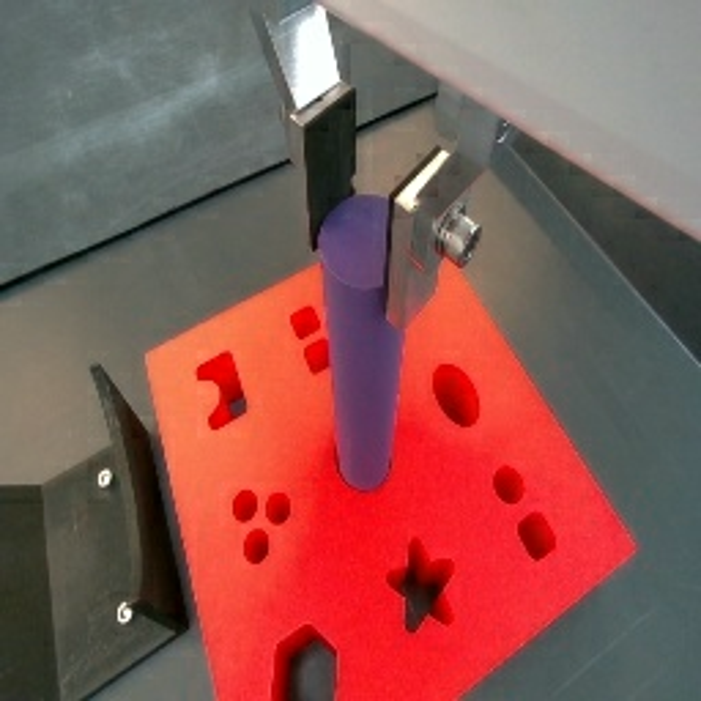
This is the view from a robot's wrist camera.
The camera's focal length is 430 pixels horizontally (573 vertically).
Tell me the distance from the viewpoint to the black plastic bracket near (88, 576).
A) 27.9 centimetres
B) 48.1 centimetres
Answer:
A) 27.9 centimetres
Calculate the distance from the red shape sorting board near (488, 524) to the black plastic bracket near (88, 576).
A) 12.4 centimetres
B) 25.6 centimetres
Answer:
B) 25.6 centimetres
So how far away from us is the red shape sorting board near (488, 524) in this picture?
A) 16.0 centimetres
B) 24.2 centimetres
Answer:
B) 24.2 centimetres
